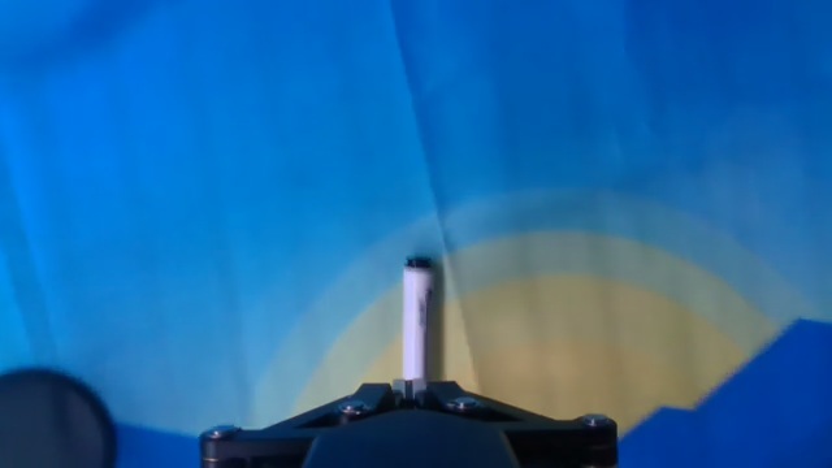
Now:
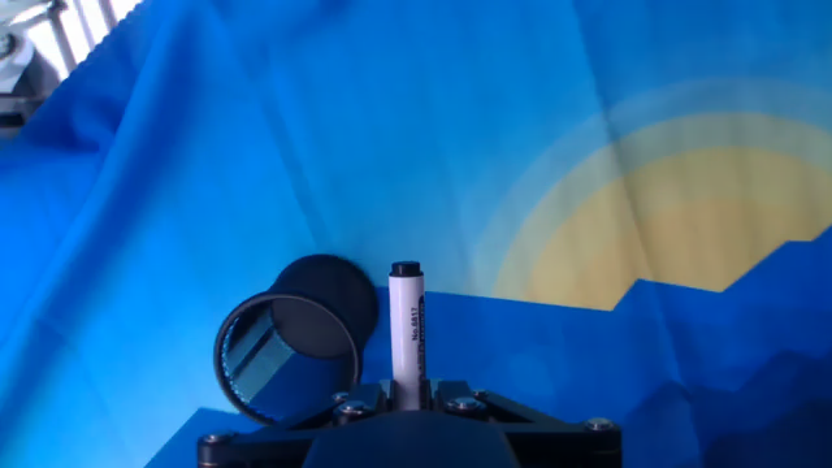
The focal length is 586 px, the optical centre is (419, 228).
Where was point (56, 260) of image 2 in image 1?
out of view
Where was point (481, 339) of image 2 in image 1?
out of view
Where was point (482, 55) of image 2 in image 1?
[288, 126]
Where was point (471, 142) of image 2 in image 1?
[264, 236]
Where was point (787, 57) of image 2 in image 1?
[661, 174]
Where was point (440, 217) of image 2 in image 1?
[213, 333]
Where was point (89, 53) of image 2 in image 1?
out of view
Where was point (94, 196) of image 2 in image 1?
out of view
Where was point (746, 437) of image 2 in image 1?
out of view
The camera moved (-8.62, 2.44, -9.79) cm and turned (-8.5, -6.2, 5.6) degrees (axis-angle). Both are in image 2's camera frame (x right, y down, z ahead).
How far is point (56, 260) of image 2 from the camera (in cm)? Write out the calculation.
Match in image 1: out of view, so can't triangulate
Depth ≈ 42.7 cm
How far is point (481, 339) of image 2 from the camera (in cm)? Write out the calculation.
Match in image 1: out of view, so can't triangulate
Depth ≈ 44.4 cm
